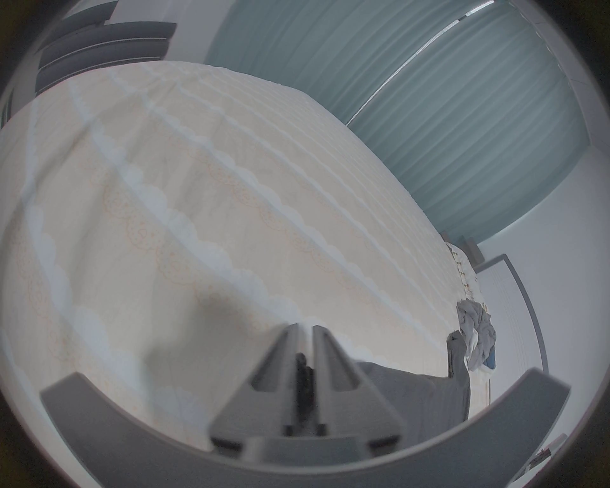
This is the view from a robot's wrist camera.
i need the depth for the spot at pixel <321, 150>
I need it in inches. -> Around 12.1 inches
how far away is the spot at pixel <273, 215> from the camera in this shot
I need it in inches. -> Around 5.6 inches
The spot at pixel <364, 203> vs the spot at pixel <426, 160>, which is nearer the lens? -> The spot at pixel <364, 203>
what depth is the spot at pixel <417, 341> at
I need it in inches. -> Around 7.3 inches
please estimate depth for the spot at pixel <432, 344>
I need it in inches. -> Around 8.2 inches
From this vantage point, how far off is the spot at pixel <336, 319>? I need it in inches. -> Around 5.0 inches
